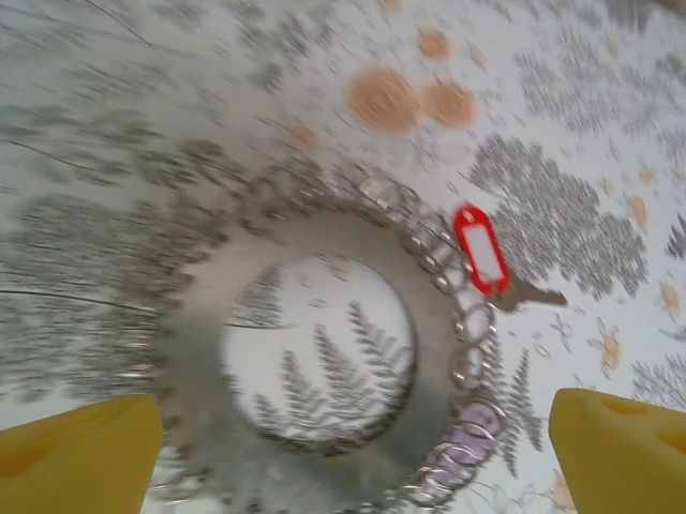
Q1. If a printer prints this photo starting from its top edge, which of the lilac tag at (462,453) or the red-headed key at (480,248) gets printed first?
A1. the red-headed key

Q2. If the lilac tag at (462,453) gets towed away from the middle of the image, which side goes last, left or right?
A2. left

